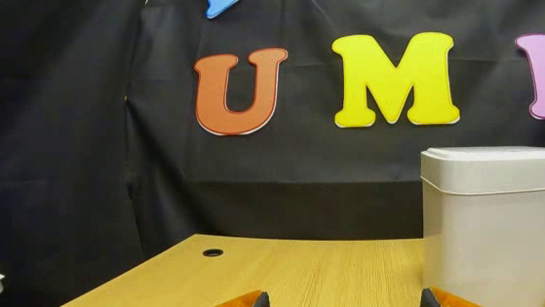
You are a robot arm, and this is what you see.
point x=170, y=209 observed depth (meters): 0.936
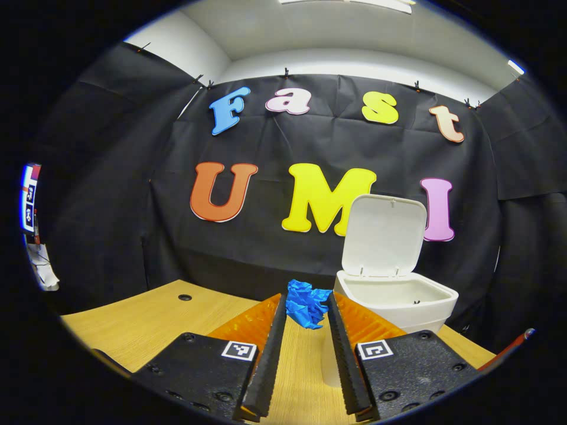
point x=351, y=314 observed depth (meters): 0.102
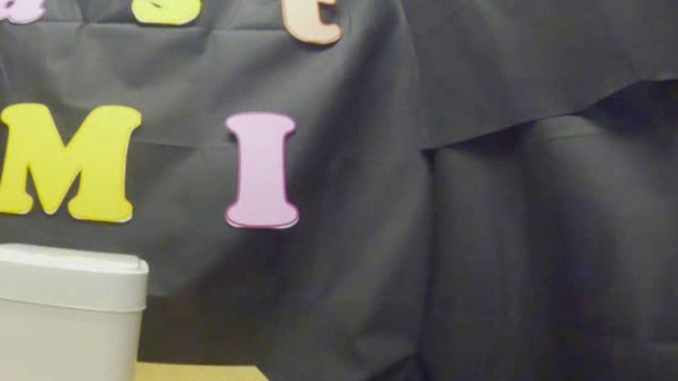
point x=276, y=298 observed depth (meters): 0.872
